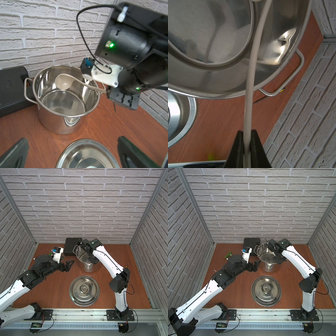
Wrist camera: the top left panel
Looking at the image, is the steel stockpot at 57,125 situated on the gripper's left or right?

left

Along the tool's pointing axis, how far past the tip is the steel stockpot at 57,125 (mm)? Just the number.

187

